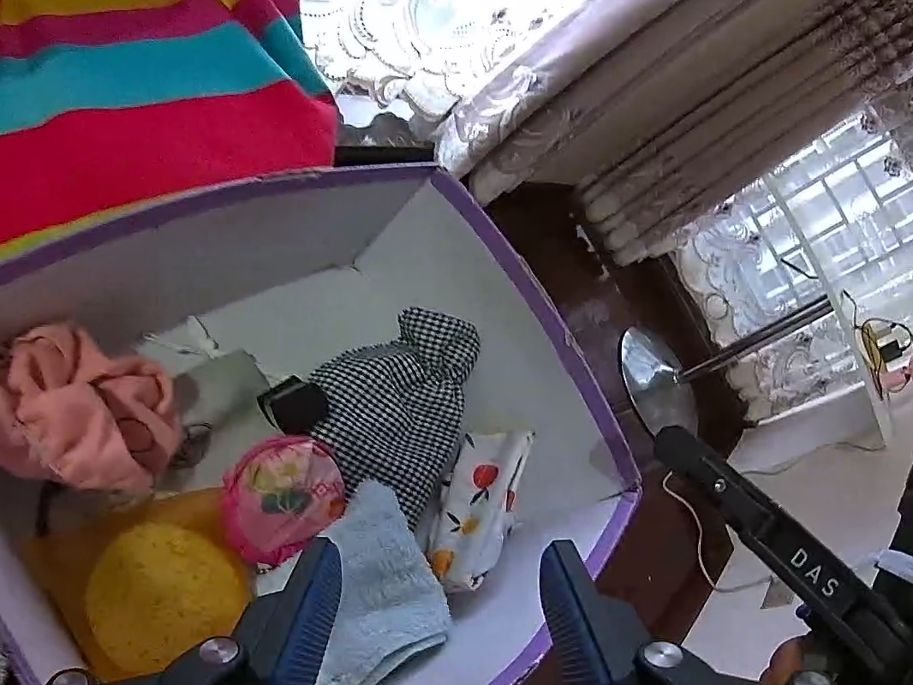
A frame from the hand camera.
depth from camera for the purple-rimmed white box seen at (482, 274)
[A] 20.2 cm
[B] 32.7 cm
B
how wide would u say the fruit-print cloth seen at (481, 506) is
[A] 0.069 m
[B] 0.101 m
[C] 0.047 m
C
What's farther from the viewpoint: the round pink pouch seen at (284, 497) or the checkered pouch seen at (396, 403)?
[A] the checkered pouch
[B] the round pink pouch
A
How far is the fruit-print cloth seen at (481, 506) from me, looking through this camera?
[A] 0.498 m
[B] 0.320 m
B
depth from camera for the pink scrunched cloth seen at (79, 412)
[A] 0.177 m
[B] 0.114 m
A
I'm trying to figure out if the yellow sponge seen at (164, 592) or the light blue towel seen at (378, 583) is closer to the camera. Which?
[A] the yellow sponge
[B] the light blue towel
A
